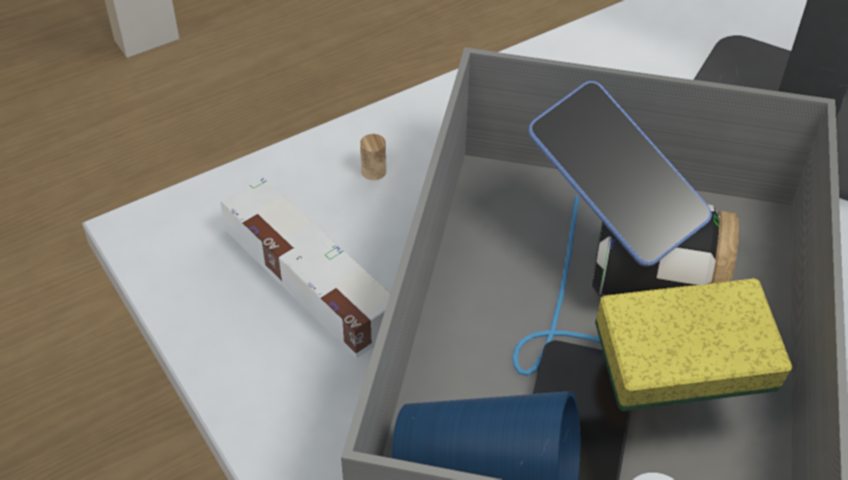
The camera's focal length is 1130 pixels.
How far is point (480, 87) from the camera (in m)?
0.96
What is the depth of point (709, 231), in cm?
85.2
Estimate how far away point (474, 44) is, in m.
2.42
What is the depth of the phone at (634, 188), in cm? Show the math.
Actual span ≈ 14.3 cm
Edge pixels: (559, 102), (681, 243)
Span in the image = √((681 − 559)² + (243 − 102)²) = 186 px
Depth = focal length × actual span ÷ span in the image = 1130 × 14.3 ÷ 186 = 86.9 cm
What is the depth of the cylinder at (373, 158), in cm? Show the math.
Actual span ≈ 4.0 cm
Edge pixels: (372, 134), (374, 179)
Span in the image = √((374 − 372)² + (179 − 134)²) = 45 px
Depth = focal length × actual span ÷ span in the image = 1130 × 4.0 ÷ 45 = 100.4 cm
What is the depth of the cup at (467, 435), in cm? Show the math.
Actual span ≈ 13.2 cm
Edge pixels: (393, 435), (579, 435)
Span in the image = 579 − 393 = 186 px
Depth = focal length × actual span ÷ span in the image = 1130 × 13.2 ÷ 186 = 80.2 cm
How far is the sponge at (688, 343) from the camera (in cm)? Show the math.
Actual span ≈ 11.7 cm
Edge pixels: (604, 354), (778, 332)
Span in the image = √((778 − 604)² + (354 − 332)²) = 175 px
Depth = focal length × actual span ÷ span in the image = 1130 × 11.7 ÷ 175 = 75.5 cm
